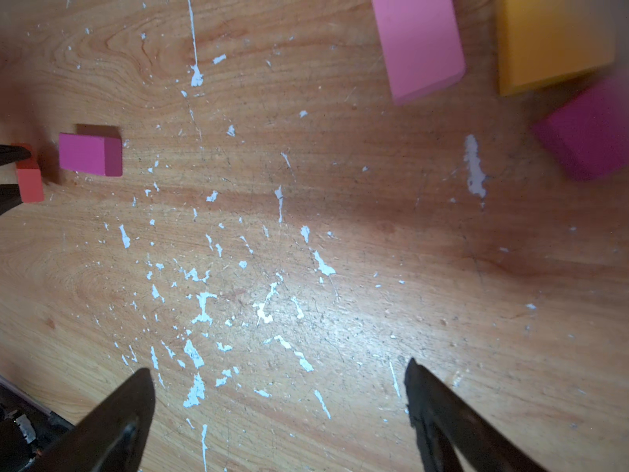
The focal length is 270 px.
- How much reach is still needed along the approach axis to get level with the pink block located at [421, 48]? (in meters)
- approx. 0.076 m
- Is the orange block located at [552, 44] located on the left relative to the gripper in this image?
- no
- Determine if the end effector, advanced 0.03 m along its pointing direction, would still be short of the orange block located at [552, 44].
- yes
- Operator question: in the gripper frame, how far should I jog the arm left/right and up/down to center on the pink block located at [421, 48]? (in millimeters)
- right 61 mm and up 103 mm
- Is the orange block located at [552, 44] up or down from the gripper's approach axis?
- up
